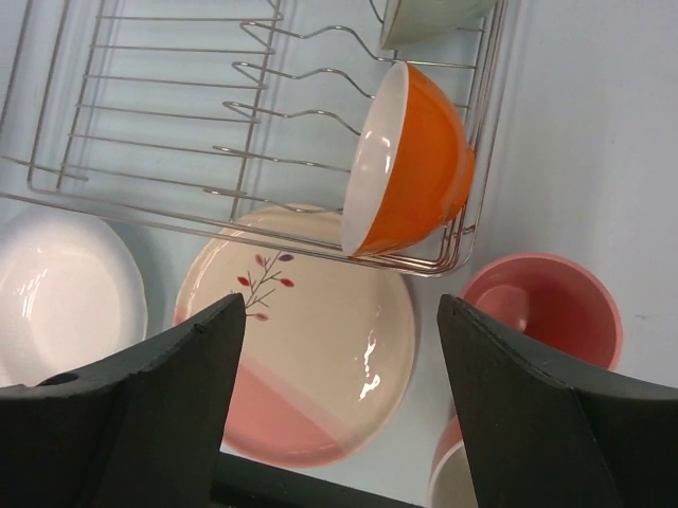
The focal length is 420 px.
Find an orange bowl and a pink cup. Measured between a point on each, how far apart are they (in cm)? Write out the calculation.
Orange bowl: pixel (413, 159), depth ~ 20.0 cm
Pink cup: pixel (541, 312), depth ~ 28.2 cm
Offset in the image plane ~ 13.6 cm
Depth offset = 28.2 - 20.0 = 8.2 cm
Total distance = sqrt(offset in the image plane**2 + depth offset**2) = sqrt(13.6**2 + 8.2**2) = 15.9 cm
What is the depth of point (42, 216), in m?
0.405
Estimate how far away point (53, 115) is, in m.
0.432
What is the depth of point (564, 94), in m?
0.303
